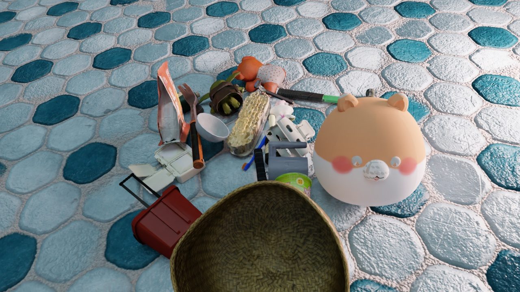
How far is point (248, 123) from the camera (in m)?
1.137
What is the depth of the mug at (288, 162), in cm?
99.3
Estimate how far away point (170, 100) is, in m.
1.070
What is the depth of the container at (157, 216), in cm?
90.4
